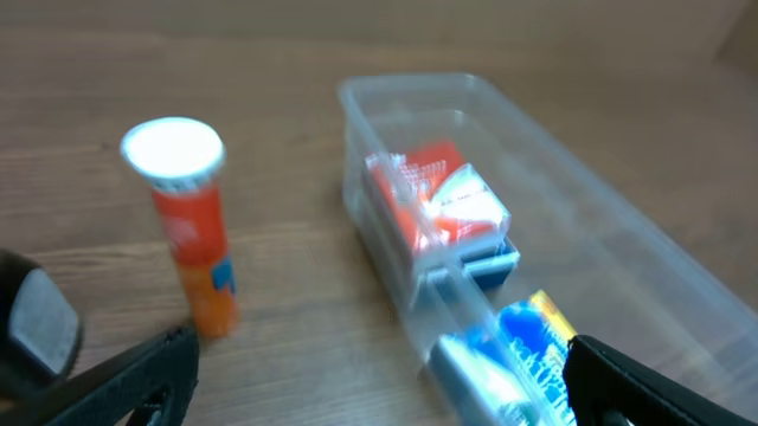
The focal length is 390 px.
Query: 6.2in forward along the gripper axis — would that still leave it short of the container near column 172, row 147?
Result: no
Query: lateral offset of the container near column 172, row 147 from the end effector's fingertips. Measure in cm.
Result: left: 7.9cm
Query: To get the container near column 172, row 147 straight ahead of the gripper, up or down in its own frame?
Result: up
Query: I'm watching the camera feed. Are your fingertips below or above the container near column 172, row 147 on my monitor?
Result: below
